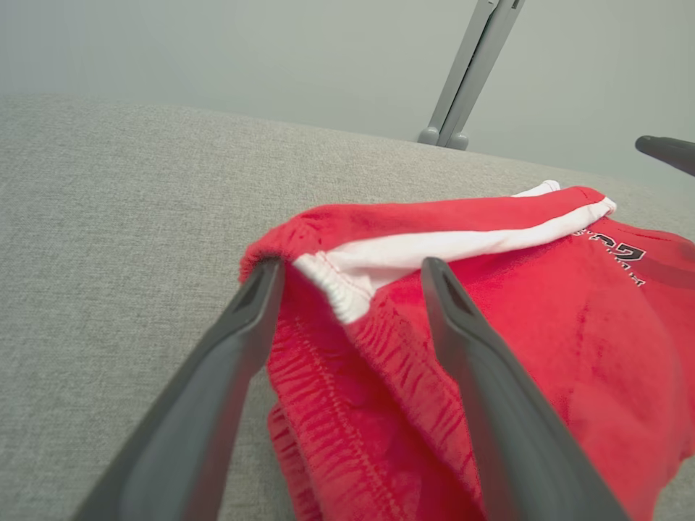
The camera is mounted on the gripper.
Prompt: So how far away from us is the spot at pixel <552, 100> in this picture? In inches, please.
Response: Looks like 27.0 inches.

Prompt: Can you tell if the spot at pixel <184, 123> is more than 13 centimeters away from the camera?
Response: Yep

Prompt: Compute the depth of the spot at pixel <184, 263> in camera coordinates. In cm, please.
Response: Approximately 17.6 centimeters.

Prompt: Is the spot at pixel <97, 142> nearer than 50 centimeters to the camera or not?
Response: Yep

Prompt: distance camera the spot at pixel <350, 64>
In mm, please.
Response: 606 millimeters from the camera.

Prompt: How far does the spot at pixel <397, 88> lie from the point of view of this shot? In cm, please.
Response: Roughly 64.5 centimeters.

